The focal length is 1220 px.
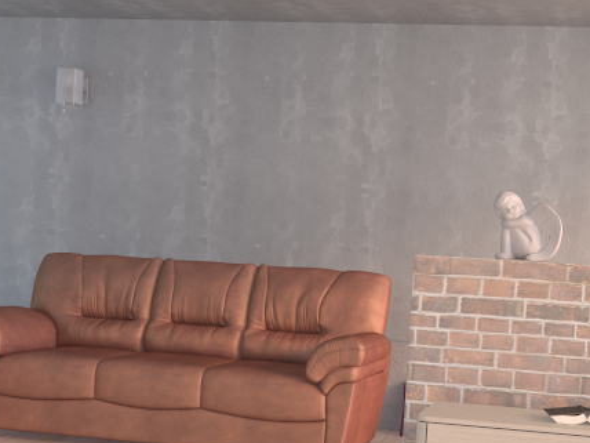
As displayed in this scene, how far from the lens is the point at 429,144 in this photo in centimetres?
750

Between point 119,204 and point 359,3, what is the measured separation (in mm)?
2106

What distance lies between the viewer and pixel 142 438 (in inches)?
238

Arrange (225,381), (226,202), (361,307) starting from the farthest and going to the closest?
(226,202) → (361,307) → (225,381)

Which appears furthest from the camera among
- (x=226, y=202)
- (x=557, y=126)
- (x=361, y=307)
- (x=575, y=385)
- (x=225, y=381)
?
(x=226, y=202)

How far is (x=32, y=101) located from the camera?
26.9 ft

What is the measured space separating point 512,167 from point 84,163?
9.09ft

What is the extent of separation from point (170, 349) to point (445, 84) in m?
2.36

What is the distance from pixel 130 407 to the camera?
6.09 meters

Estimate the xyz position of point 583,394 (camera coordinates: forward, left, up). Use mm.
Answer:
(3667, -880, -523)

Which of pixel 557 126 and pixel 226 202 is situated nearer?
pixel 557 126

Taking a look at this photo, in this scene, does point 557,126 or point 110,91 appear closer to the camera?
point 557,126

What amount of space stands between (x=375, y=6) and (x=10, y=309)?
8.75 ft

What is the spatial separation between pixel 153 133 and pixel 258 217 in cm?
89

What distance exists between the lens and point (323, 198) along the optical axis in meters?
7.66

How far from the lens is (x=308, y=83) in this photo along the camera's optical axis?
7.71 metres

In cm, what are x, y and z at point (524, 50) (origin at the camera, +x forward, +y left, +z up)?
(738, -138, 102)

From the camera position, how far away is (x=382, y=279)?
21.8 ft

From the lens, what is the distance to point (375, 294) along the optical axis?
6572 millimetres

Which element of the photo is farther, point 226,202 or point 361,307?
point 226,202

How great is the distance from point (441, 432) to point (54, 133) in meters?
5.34

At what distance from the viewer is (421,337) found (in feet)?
12.5

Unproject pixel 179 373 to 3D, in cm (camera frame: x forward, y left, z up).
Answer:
(602, 57, -75)
